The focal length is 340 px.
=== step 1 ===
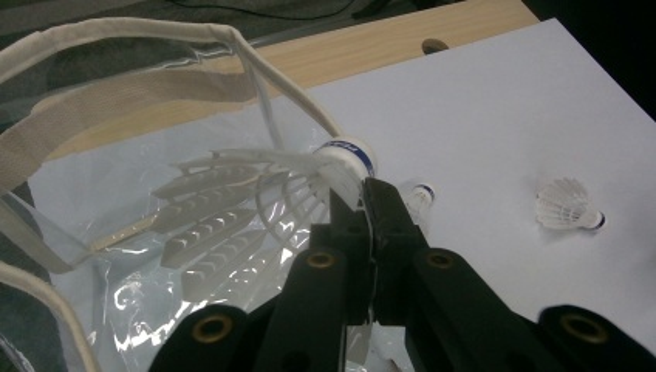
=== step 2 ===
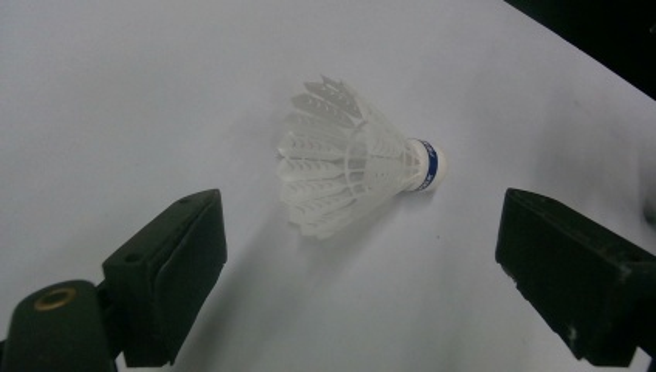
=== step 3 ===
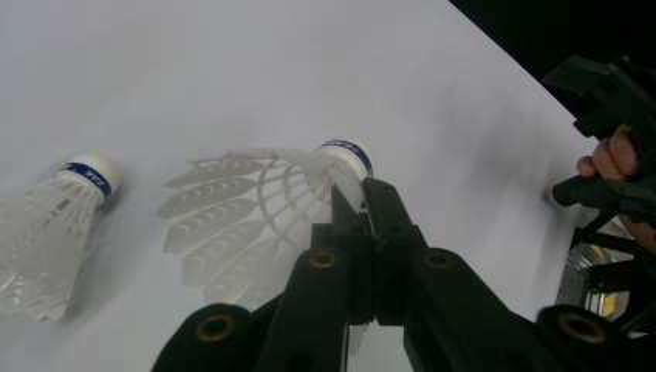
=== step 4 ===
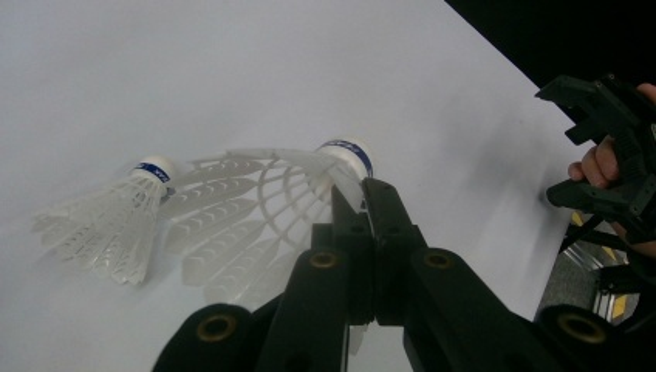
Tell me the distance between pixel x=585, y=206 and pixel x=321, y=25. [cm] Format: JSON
{"estimate_cm": 29.3}
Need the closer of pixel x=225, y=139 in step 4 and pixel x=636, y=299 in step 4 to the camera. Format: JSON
{"estimate": "pixel x=225, y=139 in step 4"}
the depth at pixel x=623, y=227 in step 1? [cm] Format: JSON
{"estimate_cm": 42.7}
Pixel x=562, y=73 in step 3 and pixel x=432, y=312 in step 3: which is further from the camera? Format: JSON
{"estimate": "pixel x=562, y=73 in step 3"}
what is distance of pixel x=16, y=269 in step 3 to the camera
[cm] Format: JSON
{"estimate_cm": 13.7}
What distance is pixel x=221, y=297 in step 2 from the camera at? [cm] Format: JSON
{"estimate_cm": 12.7}
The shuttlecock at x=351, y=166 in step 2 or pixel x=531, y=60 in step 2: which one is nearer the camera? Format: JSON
{"estimate": "shuttlecock at x=351, y=166 in step 2"}
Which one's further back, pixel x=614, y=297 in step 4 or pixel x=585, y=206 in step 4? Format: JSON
{"estimate": "pixel x=614, y=297 in step 4"}
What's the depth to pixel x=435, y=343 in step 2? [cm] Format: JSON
{"estimate_cm": 14.3}
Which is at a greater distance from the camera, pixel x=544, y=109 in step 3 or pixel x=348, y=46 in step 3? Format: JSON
{"estimate": "pixel x=544, y=109 in step 3"}
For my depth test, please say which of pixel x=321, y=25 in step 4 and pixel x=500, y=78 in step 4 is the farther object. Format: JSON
{"estimate": "pixel x=500, y=78 in step 4"}
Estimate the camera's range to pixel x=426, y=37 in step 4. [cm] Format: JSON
{"estimate_cm": 41.2}
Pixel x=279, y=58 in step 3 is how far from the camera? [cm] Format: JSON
{"estimate_cm": 28.2}
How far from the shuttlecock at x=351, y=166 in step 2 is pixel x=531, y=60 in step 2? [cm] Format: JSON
{"estimate_cm": 21.2}
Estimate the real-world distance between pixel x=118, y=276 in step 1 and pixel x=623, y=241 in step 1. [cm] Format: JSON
{"estimate_cm": 58.0}
